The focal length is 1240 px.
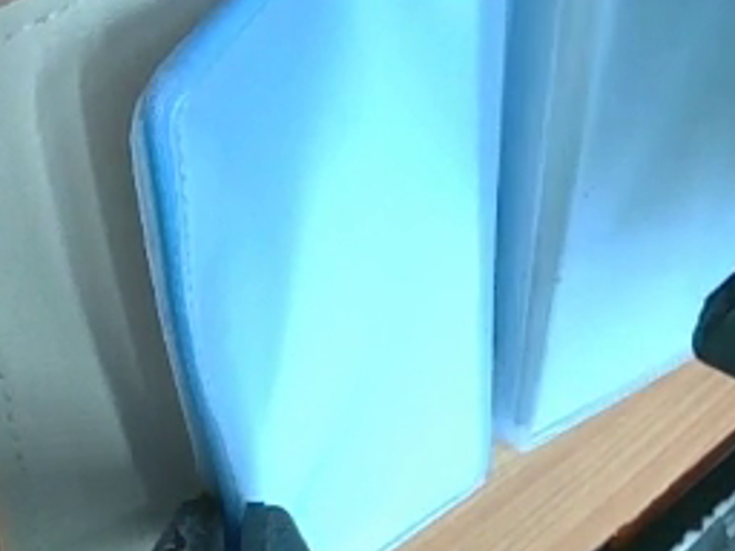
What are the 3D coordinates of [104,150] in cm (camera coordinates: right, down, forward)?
(-2.5, -1.2, 11.6)

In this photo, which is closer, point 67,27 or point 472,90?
point 67,27

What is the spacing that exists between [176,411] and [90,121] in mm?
38

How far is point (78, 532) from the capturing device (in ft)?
0.438

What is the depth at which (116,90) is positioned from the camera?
0.373 ft

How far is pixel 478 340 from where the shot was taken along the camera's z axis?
6.91 inches

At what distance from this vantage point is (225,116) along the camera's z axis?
12.0cm

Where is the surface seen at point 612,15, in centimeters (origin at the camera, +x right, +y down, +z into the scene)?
(2.9, -3.1, 15.8)

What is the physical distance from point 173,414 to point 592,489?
0.151 metres

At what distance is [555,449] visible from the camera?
0.241 meters

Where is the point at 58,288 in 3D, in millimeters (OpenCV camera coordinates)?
(-30, 1, 117)

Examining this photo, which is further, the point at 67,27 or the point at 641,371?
the point at 641,371

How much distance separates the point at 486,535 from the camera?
9.25 inches

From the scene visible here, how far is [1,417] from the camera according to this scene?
0.118m

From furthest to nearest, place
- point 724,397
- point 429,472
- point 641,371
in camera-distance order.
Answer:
point 724,397, point 641,371, point 429,472

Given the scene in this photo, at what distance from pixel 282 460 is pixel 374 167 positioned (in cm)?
3.6

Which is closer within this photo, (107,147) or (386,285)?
(107,147)

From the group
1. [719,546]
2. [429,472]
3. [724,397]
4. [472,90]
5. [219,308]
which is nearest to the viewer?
[219,308]

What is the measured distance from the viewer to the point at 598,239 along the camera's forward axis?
178 mm

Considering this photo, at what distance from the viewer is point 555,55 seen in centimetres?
15.7

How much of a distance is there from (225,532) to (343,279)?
32 millimetres
